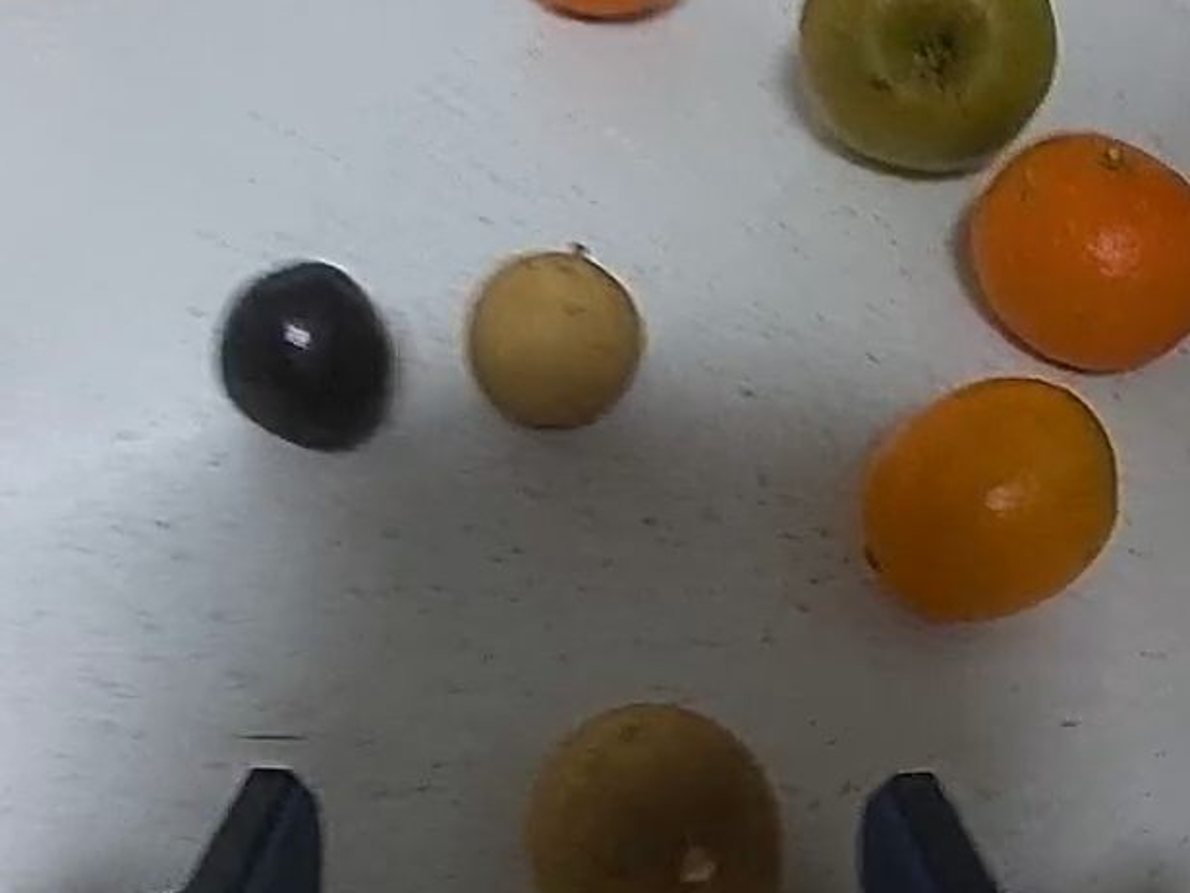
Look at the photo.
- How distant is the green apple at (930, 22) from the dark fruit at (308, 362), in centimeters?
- 12.0 centimeters.
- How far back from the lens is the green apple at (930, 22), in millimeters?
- 189 millimeters.
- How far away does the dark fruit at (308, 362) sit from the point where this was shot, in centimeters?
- 16.2 centimeters.
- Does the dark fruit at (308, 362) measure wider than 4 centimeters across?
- No.
